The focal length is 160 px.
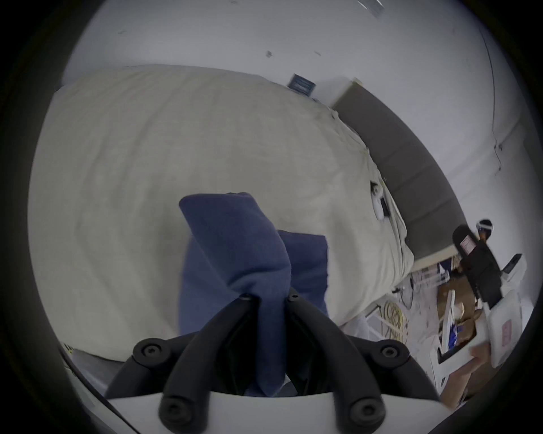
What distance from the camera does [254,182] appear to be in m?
0.328

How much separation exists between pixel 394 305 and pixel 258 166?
1.643 m

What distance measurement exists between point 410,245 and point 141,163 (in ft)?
2.929

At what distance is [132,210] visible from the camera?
0.633ft

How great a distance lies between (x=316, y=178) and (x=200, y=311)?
40.6 centimetres

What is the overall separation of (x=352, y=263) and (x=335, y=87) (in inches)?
47.57

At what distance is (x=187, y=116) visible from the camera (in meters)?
0.326

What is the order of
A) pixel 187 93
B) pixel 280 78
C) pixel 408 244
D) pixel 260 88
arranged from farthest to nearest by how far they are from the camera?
pixel 280 78, pixel 260 88, pixel 408 244, pixel 187 93

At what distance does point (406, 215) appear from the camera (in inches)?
20.56

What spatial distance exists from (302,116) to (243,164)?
0.458 meters

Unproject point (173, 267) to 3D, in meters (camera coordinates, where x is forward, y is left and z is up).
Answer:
(0.196, 0.142, -0.072)

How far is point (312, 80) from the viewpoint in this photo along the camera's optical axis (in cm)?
81.4

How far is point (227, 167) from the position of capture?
0.314m

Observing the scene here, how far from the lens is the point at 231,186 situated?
29.9 centimetres

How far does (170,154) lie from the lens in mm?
264

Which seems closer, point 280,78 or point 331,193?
point 331,193

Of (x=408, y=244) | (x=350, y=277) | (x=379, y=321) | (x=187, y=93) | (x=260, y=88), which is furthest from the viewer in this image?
(x=379, y=321)

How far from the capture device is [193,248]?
0.219 m

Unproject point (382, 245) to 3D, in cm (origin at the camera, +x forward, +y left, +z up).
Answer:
(44.2, -36.1, -9.3)

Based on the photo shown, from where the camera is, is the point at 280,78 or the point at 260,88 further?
the point at 280,78

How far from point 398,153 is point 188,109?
0.839 meters

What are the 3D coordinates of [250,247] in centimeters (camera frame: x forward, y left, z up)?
(11.1, 1.5, -2.1)

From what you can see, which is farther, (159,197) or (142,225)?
(159,197)
